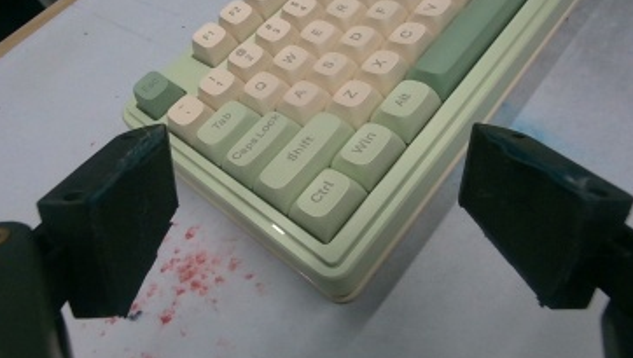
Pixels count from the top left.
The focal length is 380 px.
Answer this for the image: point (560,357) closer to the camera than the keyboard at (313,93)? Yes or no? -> yes
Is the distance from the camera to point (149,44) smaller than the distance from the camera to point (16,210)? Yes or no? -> no
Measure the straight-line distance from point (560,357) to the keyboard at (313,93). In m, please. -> 0.117
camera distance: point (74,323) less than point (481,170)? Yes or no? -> no
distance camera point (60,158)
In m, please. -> 0.223
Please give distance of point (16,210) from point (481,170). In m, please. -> 0.238
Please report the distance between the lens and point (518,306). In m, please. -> 0.120
